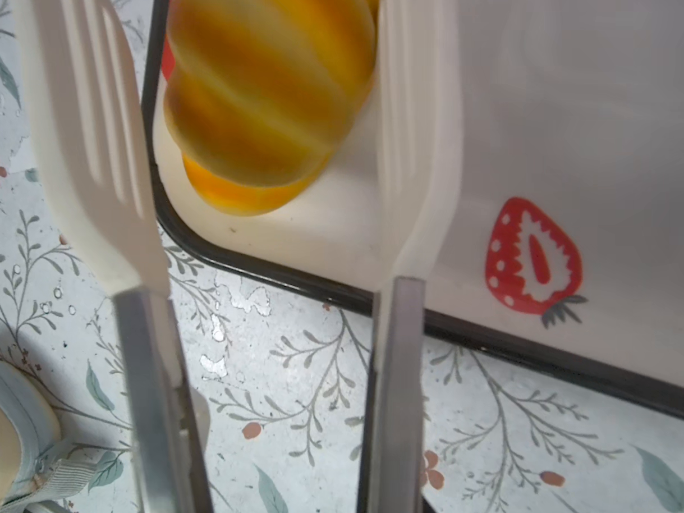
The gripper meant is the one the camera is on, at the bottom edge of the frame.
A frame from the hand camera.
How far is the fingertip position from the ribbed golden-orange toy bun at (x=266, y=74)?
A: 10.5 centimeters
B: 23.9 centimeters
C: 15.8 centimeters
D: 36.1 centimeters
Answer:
A
